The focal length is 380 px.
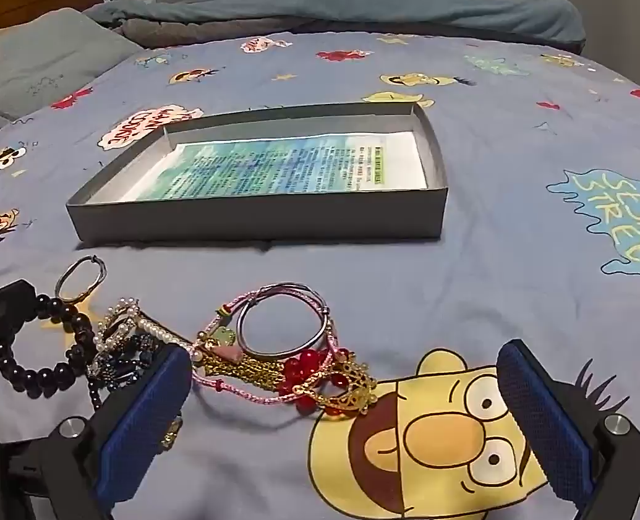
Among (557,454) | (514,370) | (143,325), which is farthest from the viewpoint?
(143,325)

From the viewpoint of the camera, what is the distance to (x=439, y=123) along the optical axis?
40.0cm

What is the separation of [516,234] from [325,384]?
16.6cm

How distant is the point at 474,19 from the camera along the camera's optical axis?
95.0 centimetres

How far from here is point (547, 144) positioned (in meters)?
0.35

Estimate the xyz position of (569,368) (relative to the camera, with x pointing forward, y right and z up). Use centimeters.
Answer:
(15.9, 12.6, -5.8)

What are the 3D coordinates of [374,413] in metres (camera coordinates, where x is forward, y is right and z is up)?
(0.160, 0.024, -0.069)

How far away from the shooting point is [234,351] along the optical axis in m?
0.18

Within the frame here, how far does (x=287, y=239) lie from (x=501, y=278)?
5.49 inches

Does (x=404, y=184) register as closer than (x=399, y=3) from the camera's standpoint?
Yes

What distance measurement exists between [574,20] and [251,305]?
1337 mm

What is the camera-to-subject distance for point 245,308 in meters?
0.21

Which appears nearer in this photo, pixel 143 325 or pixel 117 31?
pixel 143 325

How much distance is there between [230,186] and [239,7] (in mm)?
1097

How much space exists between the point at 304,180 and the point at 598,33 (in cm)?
261.9

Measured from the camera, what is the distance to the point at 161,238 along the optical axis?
0.870ft

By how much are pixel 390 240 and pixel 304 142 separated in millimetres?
192

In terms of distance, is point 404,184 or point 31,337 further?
point 404,184

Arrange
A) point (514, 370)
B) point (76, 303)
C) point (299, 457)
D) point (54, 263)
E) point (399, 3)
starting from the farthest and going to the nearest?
point (399, 3), point (54, 263), point (76, 303), point (299, 457), point (514, 370)

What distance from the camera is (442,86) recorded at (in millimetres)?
533

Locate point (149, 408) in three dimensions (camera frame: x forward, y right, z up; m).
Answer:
(0.083, -0.043, -0.037)

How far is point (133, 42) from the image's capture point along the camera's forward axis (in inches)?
43.09

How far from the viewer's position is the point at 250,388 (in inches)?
6.85
